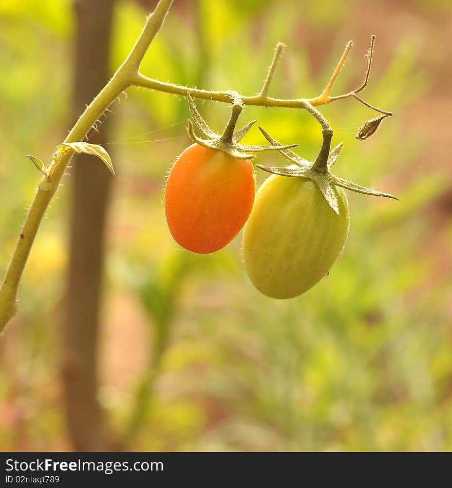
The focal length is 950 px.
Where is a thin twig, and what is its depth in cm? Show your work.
Pixel: (272, 69)
Edge pixels: (262, 97), (281, 42)
Size in the image = sqrt((281 - 262)**2 + (97 - 42)**2) = 58 px
True size ~ 2.0 cm
Depth = focal length * true size / size in the image = 950 * 2.0 / 58 = 32.8 cm
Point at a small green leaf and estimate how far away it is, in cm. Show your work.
Pixel: (88, 151)
Edge pixels: (60, 144), (111, 159)
Size in the image = sqrt((111 - 60)**2 + (159 - 144)**2) = 53 px
True size ~ 1.7 cm
Depth = focal length * true size / size in the image = 950 * 1.7 / 53 = 30.5 cm
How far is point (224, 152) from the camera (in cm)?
32.7
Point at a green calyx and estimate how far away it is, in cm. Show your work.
Pixel: (319, 170)
Edge pixels: (259, 129), (398, 199)
Size in the image = sqrt((398 - 259)**2 + (199 - 129)**2) = 156 px
True size ~ 5.5 cm
Depth = focal length * true size / size in the image = 950 * 5.5 / 156 = 33.5 cm
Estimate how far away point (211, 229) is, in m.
0.329
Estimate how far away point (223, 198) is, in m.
0.324
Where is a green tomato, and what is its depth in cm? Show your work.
Pixel: (293, 236)
Edge pixels: (270, 296), (312, 182)
Size in the image = sqrt((312 - 270)**2 + (296 - 182)**2) = 121 px
True size ~ 4.3 cm
Depth = focal length * true size / size in the image = 950 * 4.3 / 121 = 33.8 cm
